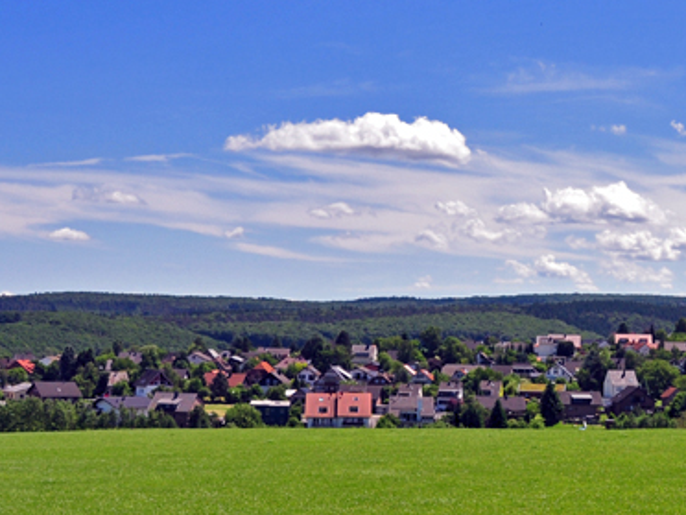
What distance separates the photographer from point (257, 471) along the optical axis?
150 feet

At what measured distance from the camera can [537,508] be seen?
31217mm

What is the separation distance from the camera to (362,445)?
189 ft

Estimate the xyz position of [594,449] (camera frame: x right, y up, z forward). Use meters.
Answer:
(14.07, -10.81, 51.62)

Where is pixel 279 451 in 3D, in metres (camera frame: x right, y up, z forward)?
(-2.95, -10.69, 55.19)

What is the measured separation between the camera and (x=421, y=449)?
54272 mm

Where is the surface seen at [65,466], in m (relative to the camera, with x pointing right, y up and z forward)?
(-12.63, -10.02, 50.90)

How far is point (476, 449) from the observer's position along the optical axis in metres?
53.5

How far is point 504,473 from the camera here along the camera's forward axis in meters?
41.8

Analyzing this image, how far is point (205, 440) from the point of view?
66.7 metres

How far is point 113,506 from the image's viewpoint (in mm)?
35752

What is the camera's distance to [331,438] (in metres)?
64.5
